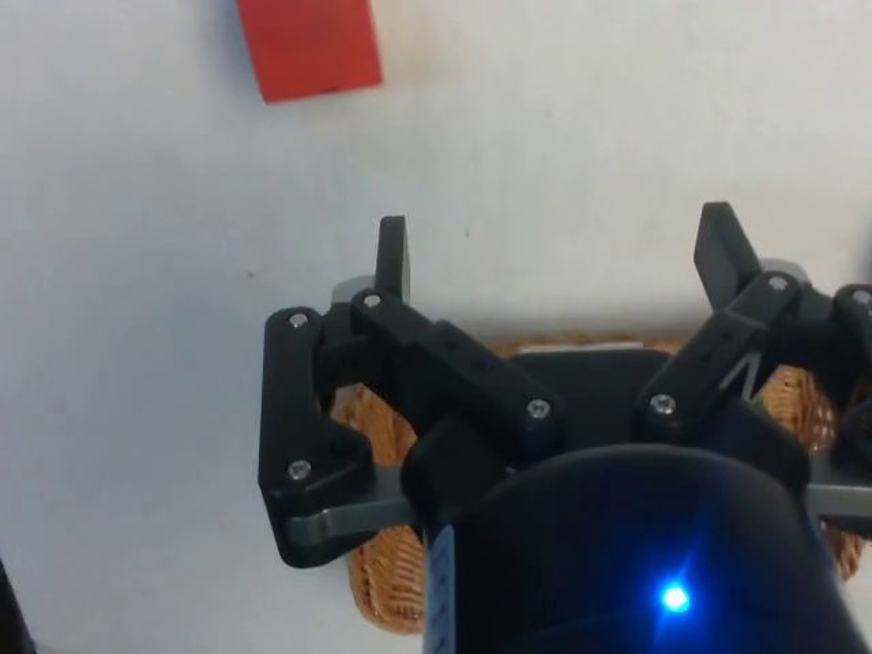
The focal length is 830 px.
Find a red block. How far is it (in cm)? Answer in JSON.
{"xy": [308, 49], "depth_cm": 31.8}
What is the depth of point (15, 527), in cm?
51.0
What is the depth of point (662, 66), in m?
0.38
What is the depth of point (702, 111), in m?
0.40
